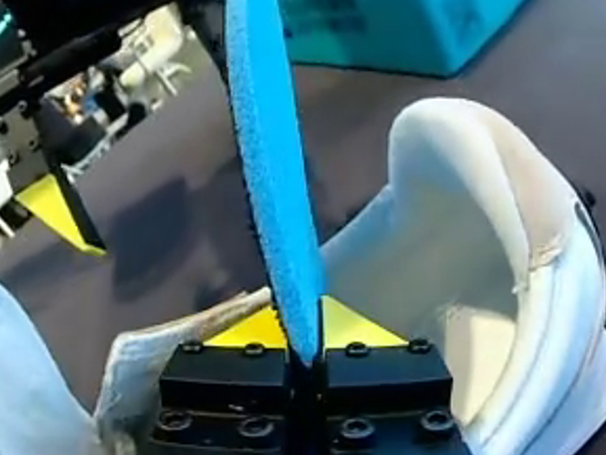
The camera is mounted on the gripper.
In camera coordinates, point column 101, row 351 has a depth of 13 inches.
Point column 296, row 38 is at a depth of 19 inches.
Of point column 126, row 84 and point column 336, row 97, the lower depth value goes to point column 336, row 97.
